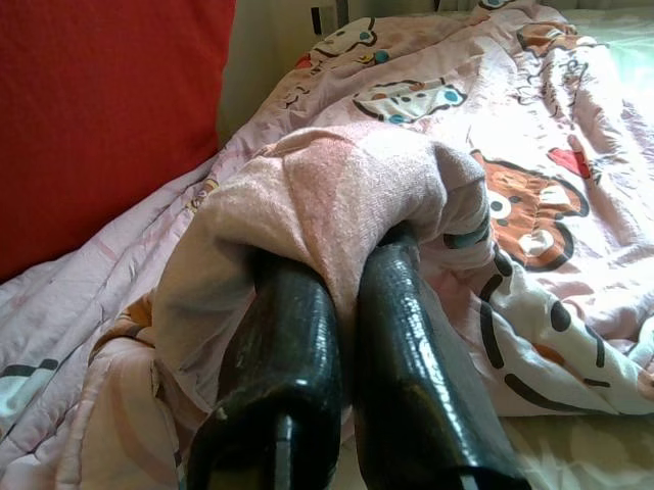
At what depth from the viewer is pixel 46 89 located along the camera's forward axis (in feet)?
1.29

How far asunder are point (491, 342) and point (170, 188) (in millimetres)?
503

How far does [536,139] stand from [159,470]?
67.9 cm

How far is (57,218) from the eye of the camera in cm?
48.9

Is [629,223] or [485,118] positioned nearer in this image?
[629,223]

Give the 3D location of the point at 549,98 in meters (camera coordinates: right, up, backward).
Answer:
(0.423, 0.270, -0.747)

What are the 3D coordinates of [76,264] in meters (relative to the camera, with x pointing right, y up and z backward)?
(-0.287, -0.025, -0.480)

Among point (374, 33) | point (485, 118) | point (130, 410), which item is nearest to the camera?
point (130, 410)

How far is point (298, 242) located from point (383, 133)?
3.6 cm

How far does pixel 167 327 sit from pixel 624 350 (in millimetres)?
393

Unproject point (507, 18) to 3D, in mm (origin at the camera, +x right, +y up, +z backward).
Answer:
(439, 530, -948)

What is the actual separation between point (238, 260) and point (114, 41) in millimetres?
463

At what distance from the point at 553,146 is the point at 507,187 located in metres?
0.14

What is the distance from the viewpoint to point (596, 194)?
540 millimetres

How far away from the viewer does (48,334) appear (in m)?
0.41

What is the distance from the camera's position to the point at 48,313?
1.405ft

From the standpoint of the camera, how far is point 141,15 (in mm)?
453

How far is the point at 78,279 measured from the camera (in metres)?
0.47

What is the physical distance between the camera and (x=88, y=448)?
0.24 m

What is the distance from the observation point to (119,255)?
51.0 centimetres

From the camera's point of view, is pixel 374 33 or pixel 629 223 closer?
pixel 629 223

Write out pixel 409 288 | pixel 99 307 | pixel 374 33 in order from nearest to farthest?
pixel 409 288 → pixel 99 307 → pixel 374 33

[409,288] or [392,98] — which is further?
[392,98]
